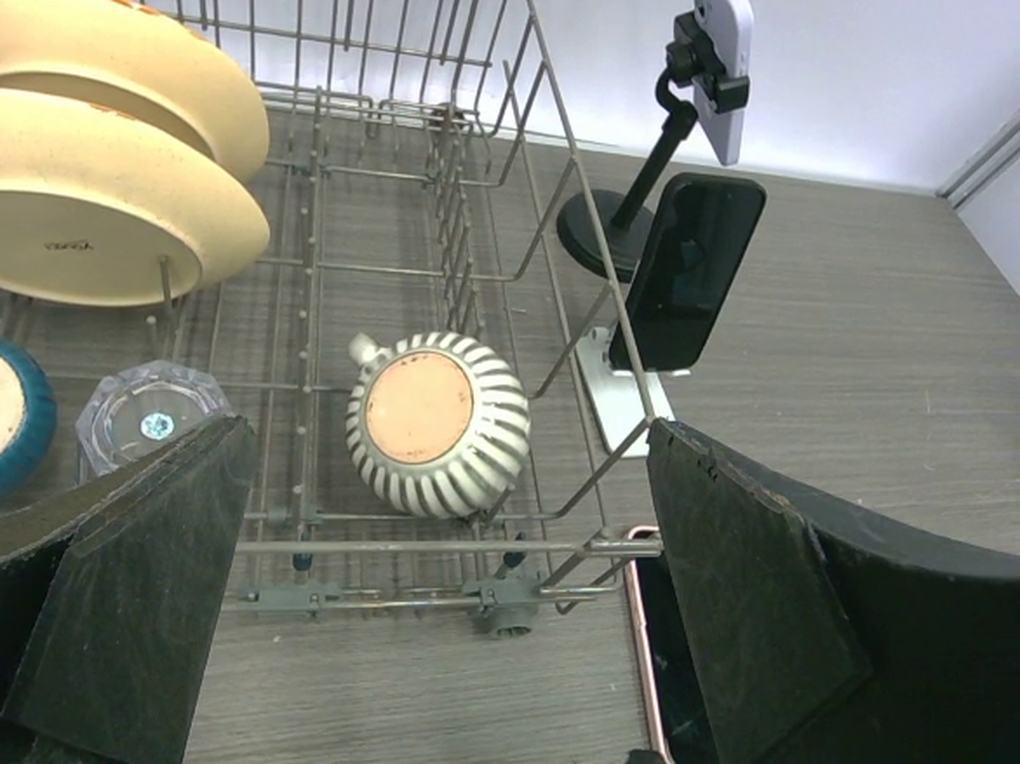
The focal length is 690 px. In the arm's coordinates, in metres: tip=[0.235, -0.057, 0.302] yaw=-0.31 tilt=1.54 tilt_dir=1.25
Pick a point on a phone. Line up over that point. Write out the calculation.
Phone: pixel (724, 14)
Going straight down, the gripper lands at: (328, 700)
Offset right in the image ≈ 0.193 m
Offset up in the image ≈ 0.366 m
Image right, in the arm's axes = (cos(yaw), sin(yaw)) = (cos(-0.31), sin(-0.31)) = (0.952, -0.305)
Image up, in the arm's axes = (-sin(yaw), cos(yaw)) = (0.305, 0.952)
Move = offset right × image right + offset up × image up = 0.193 × (0.952, -0.305) + 0.366 × (0.305, 0.952) = (0.295, 0.290) m
Goal = tip + move = (0.235, -0.057) + (0.295, 0.290) = (0.530, 0.233) m
Length of the move = √(0.295² + 0.290²) = 0.414 m
Lined up before the move (within 0.02 m)? 0.414 ≥ 0.02, so no
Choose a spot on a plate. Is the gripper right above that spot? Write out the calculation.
Plate: pixel (32, 33)
Going straight down, the gripper lands at: (328, 700)
Offset right in the image ≈ -0.192 m
Offset up in the image ≈ 0.252 m
Image right, in the arm's axes = (cos(yaw), sin(yaw)) = (cos(-0.31), sin(-0.31)) = (0.952, -0.305)
Image up, in the arm's axes = (-sin(yaw), cos(yaw)) = (0.305, 0.952)
Move = offset right × image right + offset up × image up = -0.192 × (0.952, -0.305) + 0.252 × (0.305, 0.952) = (-0.106, 0.298) m
Goal = tip + move = (0.235, -0.057) + (-0.106, 0.298) = (0.129, 0.241) m
Length of the move = √((-0.106)² + 0.298²) = 0.316 m
Lined up (within 0.02 m)? 0.316 ≥ 0.02, so no
